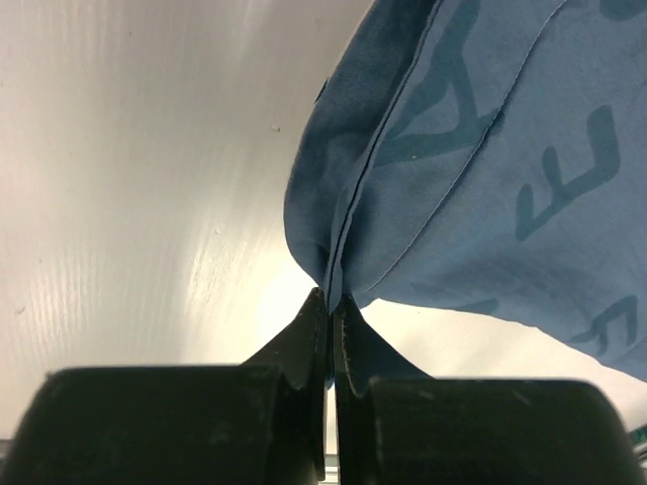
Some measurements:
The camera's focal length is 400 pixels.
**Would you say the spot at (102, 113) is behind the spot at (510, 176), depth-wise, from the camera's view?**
no

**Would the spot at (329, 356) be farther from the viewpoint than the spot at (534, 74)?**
no

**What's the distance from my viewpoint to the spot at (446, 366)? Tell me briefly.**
Roughly 291 mm.

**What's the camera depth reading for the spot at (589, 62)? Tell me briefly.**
Maybe 145 mm.

